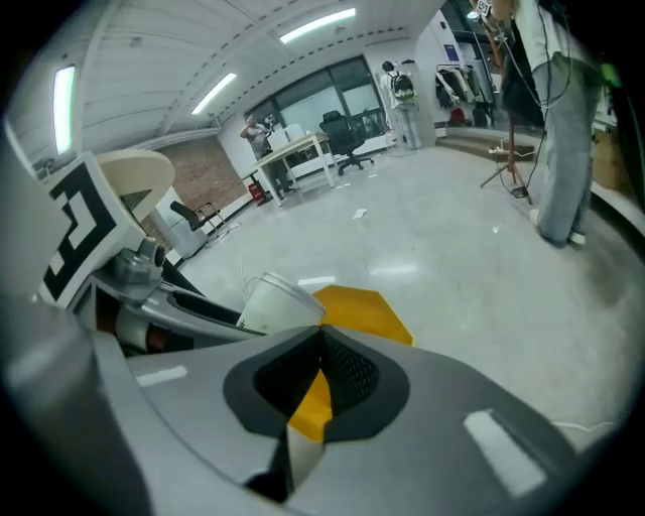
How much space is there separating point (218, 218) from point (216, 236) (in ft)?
3.686

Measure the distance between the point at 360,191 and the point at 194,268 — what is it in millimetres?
2353

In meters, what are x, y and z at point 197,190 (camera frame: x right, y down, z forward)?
(-3.056, -1.541, 2.914)

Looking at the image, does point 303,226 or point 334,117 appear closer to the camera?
point 303,226

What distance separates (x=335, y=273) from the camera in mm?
703

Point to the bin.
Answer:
[364,310]

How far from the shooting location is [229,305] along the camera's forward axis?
0.818 metres

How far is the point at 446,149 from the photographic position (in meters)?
1.737

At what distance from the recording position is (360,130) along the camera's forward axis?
311.8 centimetres

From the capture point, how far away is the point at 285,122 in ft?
10.693

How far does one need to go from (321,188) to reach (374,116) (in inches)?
109.80

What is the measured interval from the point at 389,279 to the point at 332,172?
115.82 inches

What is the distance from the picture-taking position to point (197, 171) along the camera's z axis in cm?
289.7

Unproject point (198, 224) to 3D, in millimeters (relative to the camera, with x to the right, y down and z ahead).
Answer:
(-1965, -478, 1978)

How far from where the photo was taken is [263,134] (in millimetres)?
2096

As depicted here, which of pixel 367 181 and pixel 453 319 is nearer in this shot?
pixel 453 319

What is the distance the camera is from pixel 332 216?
1.213 m

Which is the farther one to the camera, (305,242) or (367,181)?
(367,181)
